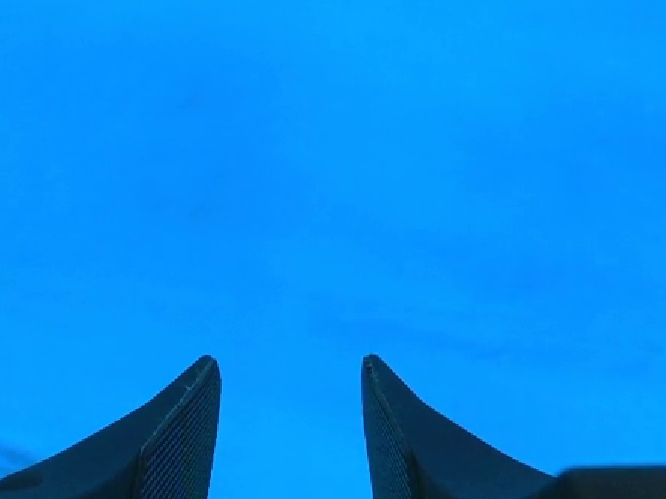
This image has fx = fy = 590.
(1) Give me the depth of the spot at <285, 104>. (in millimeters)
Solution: The depth is 213 millimeters.
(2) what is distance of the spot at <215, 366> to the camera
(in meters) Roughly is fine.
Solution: Estimated at 0.14 meters.
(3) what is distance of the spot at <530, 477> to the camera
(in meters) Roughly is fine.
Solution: I'd estimate 0.07 meters.
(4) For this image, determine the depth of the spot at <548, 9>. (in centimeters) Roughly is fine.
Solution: Approximately 20 centimeters.
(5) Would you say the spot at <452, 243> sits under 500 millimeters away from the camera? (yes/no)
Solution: yes
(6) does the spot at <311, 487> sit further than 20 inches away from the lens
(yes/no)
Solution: no
